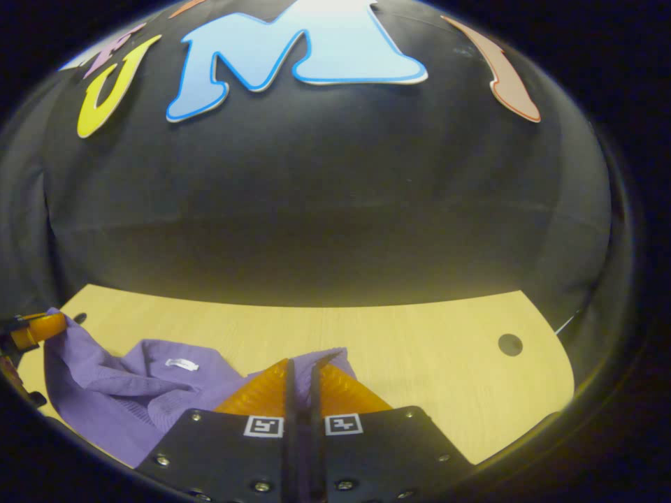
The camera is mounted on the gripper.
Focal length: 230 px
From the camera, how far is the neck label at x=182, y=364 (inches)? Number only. 8.2
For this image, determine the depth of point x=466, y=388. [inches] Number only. 7.5
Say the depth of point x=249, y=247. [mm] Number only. 294
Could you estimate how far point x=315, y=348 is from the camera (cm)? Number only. 26.4
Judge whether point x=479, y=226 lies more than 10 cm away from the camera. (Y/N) Y
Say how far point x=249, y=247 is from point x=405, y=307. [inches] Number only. 10.2
